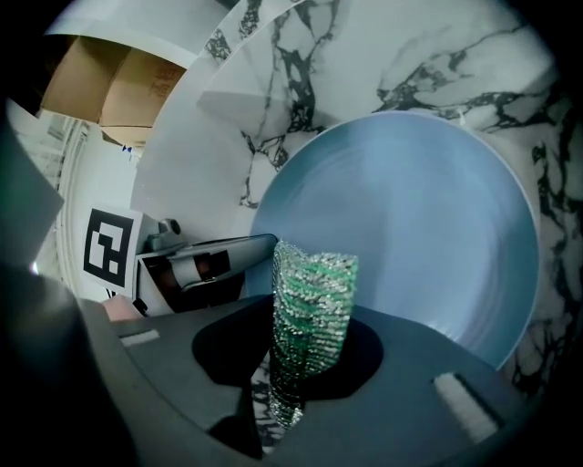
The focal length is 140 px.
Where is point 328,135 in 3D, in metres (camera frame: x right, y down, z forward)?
(0.033, -0.084, 0.109)

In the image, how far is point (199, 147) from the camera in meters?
0.162

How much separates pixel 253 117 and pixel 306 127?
0.078 meters

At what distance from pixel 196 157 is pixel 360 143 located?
0.211 metres

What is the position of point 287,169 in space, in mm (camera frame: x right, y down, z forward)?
(-5, -61, 136)

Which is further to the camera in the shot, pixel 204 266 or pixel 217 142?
pixel 217 142

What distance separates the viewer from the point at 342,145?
0.113 meters

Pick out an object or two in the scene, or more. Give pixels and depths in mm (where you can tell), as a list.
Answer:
- blue plate (419, 219): 84 mm
- green mesh scrubber (311, 292)

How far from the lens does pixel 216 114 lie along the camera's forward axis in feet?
0.518

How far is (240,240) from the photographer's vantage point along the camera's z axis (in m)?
0.128

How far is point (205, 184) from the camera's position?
0.610 ft

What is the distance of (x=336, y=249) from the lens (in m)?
0.122

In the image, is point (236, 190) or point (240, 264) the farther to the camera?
point (236, 190)

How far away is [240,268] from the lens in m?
0.122

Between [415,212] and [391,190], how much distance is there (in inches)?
1.07

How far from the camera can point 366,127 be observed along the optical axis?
0.092 metres

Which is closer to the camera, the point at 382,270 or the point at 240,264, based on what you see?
the point at 382,270

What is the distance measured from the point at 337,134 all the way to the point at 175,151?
0.664ft
